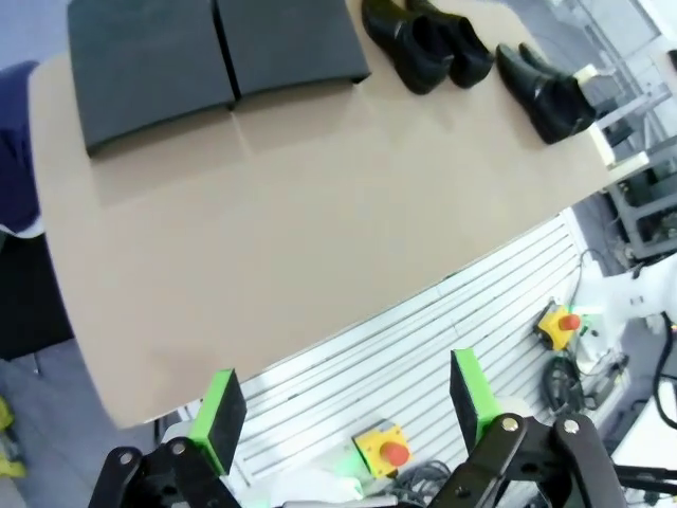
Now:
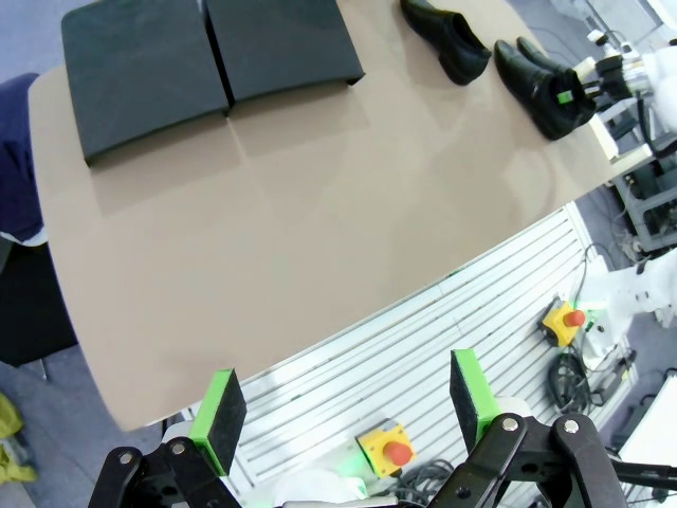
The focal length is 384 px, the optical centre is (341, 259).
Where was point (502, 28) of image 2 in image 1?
[506, 33]
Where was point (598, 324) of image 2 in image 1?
[592, 328]
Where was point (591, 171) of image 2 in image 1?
[589, 177]
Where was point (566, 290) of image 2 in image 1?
[561, 294]
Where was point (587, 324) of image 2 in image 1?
[582, 328]
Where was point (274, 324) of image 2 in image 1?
[275, 321]
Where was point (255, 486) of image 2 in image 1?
[251, 485]
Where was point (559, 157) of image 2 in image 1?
[557, 161]
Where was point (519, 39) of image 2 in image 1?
[522, 45]
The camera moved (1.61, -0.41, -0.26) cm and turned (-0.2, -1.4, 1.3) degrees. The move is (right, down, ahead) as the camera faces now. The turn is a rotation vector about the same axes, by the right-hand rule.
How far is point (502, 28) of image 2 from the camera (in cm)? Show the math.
Same point in image 1: (506, 33)
Lens distortion: too large to triangulate
Depth by eye ~ 81.6 cm
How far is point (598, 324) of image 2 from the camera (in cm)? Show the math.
Same point in image 1: (592, 328)
Lens distortion: too large to triangulate
Depth by eye ~ 78.7 cm
